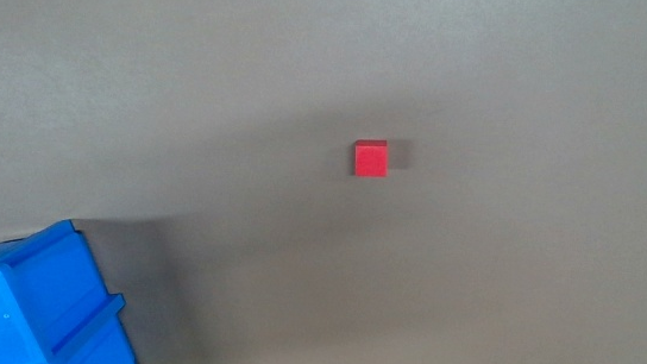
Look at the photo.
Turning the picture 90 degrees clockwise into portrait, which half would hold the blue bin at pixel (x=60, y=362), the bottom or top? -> Top.
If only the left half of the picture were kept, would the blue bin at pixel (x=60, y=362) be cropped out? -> No.
